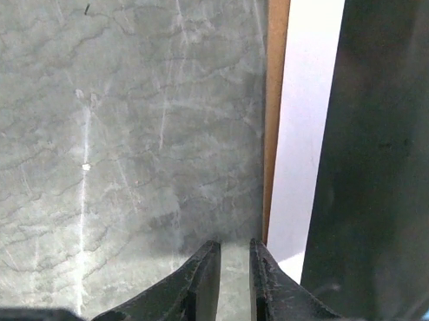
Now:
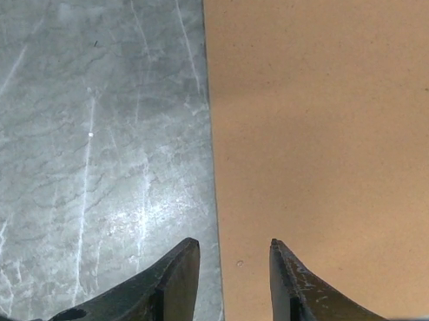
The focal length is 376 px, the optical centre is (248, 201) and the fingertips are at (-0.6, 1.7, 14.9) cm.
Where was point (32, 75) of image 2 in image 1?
out of view
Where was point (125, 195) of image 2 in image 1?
[144, 256]
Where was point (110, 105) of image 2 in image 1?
[117, 119]
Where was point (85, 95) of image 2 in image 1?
[73, 103]
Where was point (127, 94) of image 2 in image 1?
[145, 102]
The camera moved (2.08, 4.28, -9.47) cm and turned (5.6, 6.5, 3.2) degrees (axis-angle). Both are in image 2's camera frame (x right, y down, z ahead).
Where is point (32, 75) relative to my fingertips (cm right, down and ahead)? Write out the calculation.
Same point in image 1: out of view, so can't triangulate
Depth by eye: about 19.9 cm
Right of the camera: about -11.6 cm
Down from the camera: about -6.7 cm
From the fingertips = (right, down, depth) - fingertips = (-11.6, -6.7, 19.9) - (-0.6, 1.7, 14.9) = (-11.0, -8.4, 5.0) cm
Between the fingers? no
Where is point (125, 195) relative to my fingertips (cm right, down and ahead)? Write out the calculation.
Same point in image 1: (144, 256)
Lens distortion: small
Corrected for the turn = (144, 256) rotated by (-5.6, -6.5, -3.2) degrees = (98, 305)
Disparity in y = 305 - 195 = 110 px
Pixels from centre = 305 - 201 = 104 px
Depth = (focal length * move down - pixels from centre * move ahead) / disparity = (376 * 4.28 - 104 * (-9.47)) / 110 = (1609.28 - (-984.88)) / 110 = 2594.16 / 110 = 23.6 cm
Right of the camera = (x - centre x) * depth / focal length = (125 - 248) * 23.6 / 376 = -7.7 cm
Down from the camera = (y - centre y) * depth / focal length = (195 - 201) * 23.6 / 376 = -0.4 cm
From the fingertips = (right, down, depth) - fingertips = (-7.7, -0.4, 23.6) - (-0.6, 1.7, 14.9) = (-7.1, -2.1, 8.7) cm
Between the fingers? no
